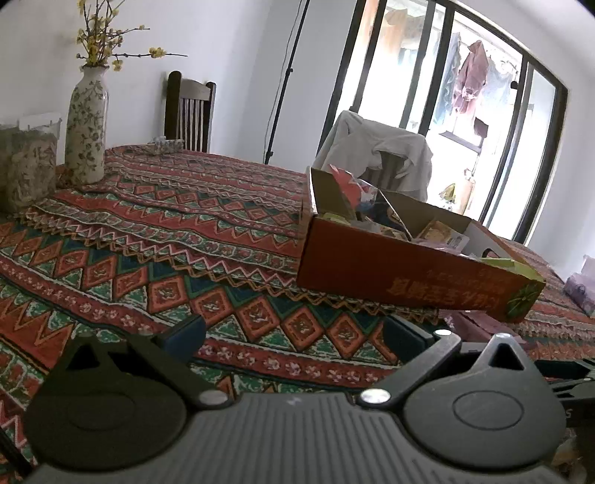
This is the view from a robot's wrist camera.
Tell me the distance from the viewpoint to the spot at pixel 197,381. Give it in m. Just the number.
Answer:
0.07
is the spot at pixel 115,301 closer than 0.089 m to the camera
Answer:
no
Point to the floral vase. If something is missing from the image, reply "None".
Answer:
86,126
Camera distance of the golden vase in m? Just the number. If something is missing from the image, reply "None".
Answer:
None
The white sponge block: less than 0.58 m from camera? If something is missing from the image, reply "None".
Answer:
None
